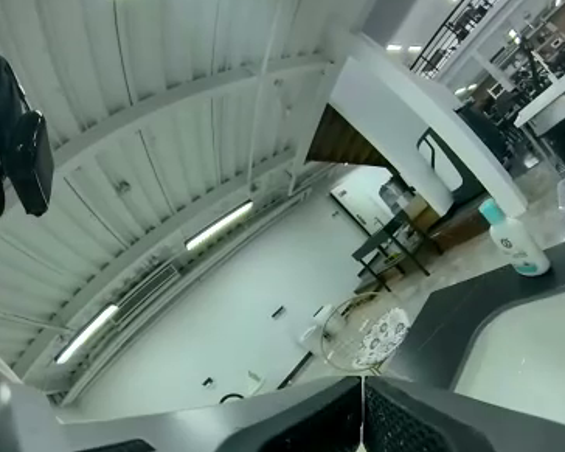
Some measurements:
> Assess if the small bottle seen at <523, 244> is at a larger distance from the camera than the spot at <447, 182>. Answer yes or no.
No
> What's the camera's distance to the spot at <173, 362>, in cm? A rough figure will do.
The z-distance from the camera to the spot at <173, 362> is 356 centimetres.
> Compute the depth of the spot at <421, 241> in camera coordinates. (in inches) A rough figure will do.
The spot at <421, 241> is at a depth of 106 inches.
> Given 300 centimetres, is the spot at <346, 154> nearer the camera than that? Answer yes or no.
No
